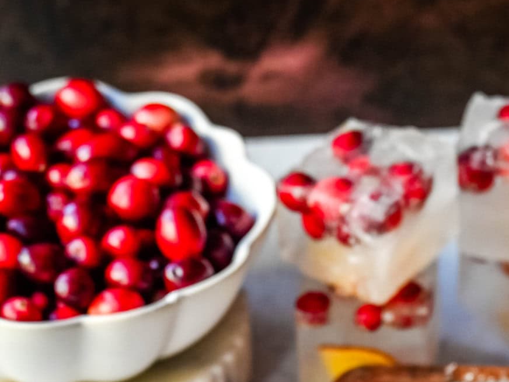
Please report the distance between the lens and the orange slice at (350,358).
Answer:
Around 0.794 m
